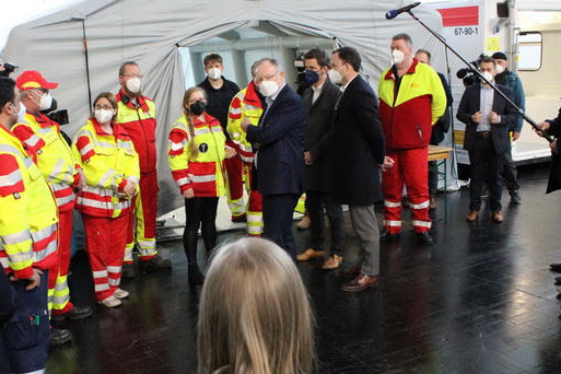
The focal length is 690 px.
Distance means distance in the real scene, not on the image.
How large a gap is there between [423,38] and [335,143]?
11.4 ft

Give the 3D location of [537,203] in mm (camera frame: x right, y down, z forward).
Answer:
(3084, 212, 8603)

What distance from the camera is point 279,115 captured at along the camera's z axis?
5.52 metres

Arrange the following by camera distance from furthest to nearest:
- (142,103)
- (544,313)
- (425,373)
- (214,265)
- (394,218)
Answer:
(394,218) > (142,103) > (544,313) > (425,373) > (214,265)

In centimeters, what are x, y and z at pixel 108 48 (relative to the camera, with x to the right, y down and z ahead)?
(-170, -137, 677)

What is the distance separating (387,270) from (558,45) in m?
7.91

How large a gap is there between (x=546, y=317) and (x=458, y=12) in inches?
233

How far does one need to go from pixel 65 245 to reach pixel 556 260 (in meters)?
4.29

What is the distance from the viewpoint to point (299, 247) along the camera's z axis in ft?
23.4

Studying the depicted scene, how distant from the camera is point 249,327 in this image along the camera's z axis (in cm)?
139

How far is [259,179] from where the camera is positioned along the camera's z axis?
18.5 ft

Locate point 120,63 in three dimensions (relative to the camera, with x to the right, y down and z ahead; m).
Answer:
(-1.60, -1.24, 6.85)

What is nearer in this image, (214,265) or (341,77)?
(214,265)

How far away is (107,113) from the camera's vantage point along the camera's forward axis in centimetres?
538

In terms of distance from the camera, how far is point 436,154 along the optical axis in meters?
7.84

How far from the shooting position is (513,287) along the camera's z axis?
5698mm

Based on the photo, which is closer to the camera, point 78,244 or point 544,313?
point 544,313

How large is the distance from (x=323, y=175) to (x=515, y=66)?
446 centimetres

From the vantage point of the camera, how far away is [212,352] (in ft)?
4.74

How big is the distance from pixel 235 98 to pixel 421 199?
6.96ft

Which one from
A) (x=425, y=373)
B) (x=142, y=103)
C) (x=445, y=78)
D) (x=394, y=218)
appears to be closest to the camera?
(x=425, y=373)

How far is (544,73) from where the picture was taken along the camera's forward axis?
12.6 meters

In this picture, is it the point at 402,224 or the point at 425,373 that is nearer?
the point at 425,373
